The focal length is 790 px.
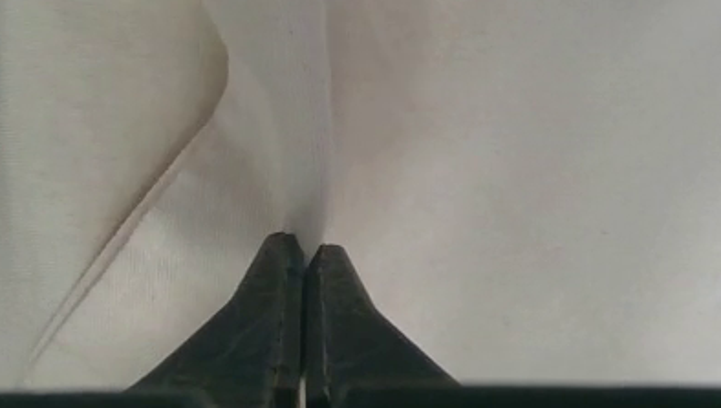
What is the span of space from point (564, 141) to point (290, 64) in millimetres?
62

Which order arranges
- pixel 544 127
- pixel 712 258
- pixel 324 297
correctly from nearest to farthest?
1. pixel 324 297
2. pixel 544 127
3. pixel 712 258

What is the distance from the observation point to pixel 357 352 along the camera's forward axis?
9.1 cm

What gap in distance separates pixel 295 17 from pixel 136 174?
0.050 meters

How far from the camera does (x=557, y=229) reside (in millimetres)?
186

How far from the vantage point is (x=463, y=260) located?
0.619 feet

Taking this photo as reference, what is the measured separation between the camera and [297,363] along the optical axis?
91mm

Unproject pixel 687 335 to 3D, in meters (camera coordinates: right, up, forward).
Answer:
(0.083, -0.033, 0.207)

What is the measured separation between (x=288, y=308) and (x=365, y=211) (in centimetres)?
7.4

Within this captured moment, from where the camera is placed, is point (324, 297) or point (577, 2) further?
point (577, 2)

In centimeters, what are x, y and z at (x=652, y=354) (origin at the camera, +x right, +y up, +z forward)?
(7.5, -3.8, 20.9)

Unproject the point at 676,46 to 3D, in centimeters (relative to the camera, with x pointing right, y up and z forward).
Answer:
(6.5, 3.3, 16.5)

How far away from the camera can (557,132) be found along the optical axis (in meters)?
0.173

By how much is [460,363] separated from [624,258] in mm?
48

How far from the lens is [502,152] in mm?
175

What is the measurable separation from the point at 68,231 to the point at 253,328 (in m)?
0.094

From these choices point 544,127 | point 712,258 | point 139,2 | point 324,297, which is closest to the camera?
point 324,297

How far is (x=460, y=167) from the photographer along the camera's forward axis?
0.175m

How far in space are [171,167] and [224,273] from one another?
2.9 cm

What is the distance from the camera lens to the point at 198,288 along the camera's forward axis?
18.3 centimetres

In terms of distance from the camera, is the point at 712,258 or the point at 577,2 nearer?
the point at 577,2

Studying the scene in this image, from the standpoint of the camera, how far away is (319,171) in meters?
0.171

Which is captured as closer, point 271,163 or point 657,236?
point 271,163
